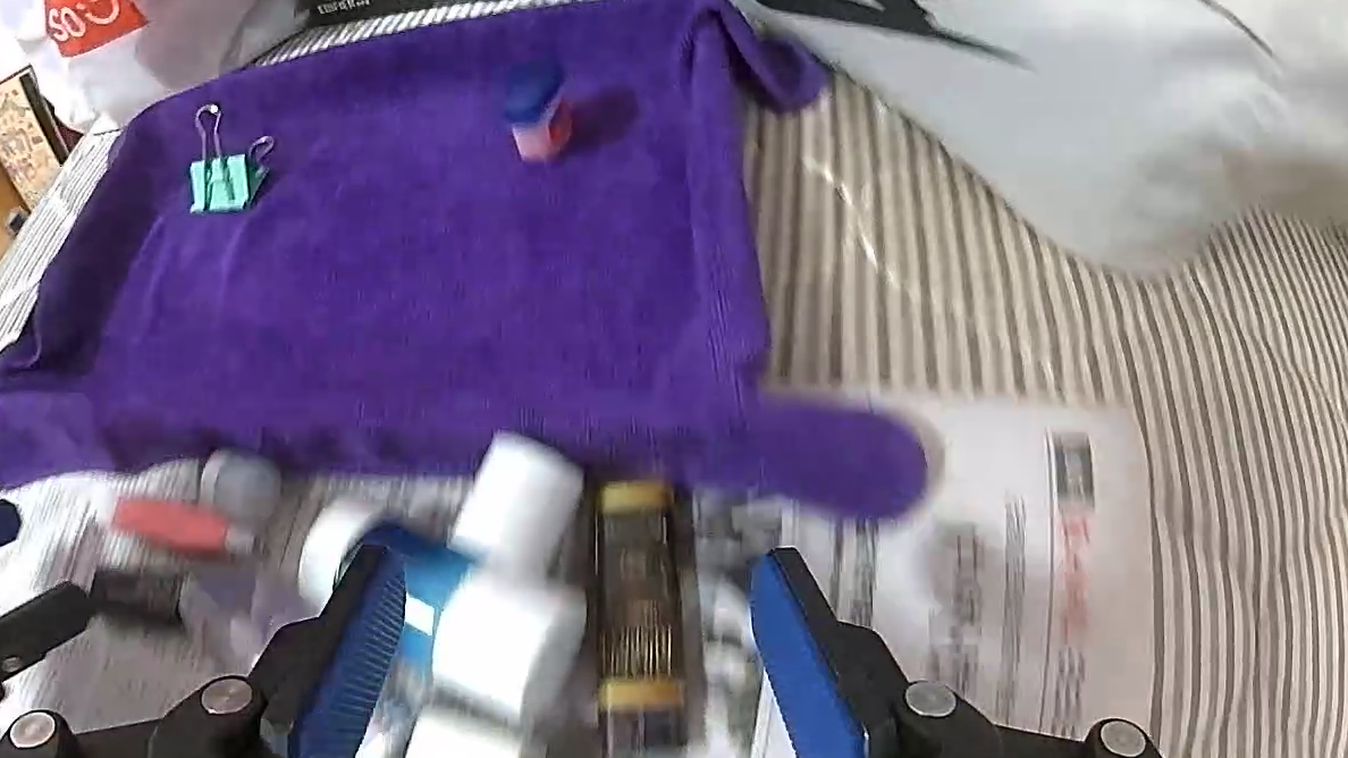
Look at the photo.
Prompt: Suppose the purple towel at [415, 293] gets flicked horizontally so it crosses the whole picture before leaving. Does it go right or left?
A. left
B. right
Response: B

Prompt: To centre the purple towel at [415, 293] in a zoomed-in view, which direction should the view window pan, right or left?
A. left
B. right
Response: A

